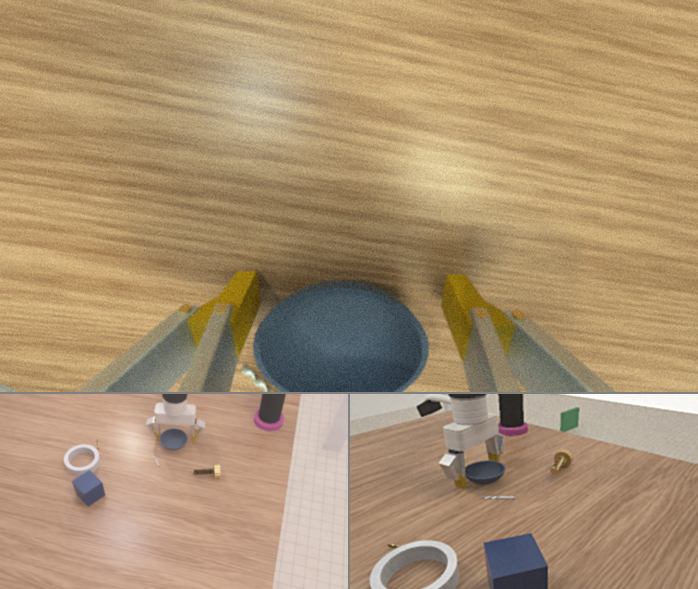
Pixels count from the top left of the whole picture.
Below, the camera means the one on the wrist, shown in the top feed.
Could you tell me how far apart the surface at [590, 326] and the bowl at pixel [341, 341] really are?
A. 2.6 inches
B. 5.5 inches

B

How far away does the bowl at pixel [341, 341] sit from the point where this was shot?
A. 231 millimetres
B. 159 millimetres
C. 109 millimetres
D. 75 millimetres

B

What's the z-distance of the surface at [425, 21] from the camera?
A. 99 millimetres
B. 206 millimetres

A

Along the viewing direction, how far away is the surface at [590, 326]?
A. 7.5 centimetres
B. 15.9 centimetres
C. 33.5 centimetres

B

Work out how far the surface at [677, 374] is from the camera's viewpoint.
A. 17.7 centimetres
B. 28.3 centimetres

A

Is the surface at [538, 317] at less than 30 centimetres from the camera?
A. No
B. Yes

B

